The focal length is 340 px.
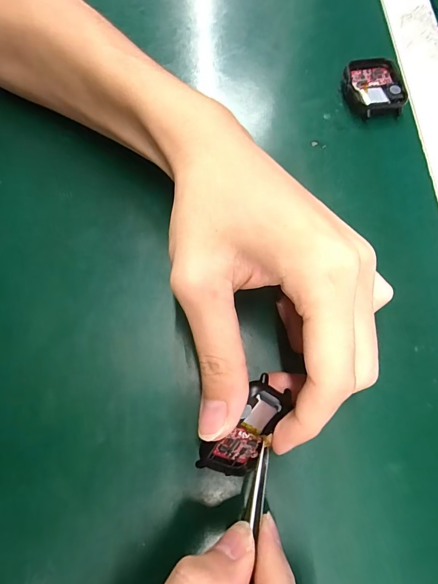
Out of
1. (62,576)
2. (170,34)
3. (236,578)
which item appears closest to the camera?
(236,578)

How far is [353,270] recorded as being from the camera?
124 mm

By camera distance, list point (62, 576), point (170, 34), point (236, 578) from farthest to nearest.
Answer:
point (170, 34)
point (62, 576)
point (236, 578)

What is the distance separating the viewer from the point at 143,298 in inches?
7.56

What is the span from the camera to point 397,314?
0.635 feet

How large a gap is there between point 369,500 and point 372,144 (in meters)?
0.22

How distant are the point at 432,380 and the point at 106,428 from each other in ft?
0.57

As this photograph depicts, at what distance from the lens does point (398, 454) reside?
0.562 feet

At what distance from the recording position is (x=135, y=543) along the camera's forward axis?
6.11 inches

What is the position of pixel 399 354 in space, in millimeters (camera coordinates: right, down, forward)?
(100, 34, 187)

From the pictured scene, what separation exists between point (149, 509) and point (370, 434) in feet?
0.38

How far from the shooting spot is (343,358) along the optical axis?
0.423 feet

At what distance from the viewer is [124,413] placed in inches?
6.83

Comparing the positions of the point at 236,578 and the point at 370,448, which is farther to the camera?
the point at 370,448

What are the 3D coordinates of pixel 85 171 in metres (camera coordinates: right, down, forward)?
(-0.086, -0.077, 0.217)

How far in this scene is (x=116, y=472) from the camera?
0.541 ft

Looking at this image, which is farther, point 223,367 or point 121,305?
point 121,305

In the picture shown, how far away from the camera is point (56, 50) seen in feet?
0.58

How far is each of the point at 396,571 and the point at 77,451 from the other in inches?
6.31

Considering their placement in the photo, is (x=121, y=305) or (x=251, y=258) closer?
(x=251, y=258)

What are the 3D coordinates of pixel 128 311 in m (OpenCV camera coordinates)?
(-0.051, 0.011, 0.189)

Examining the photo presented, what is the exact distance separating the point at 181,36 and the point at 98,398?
267 mm

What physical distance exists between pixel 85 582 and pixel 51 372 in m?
0.10
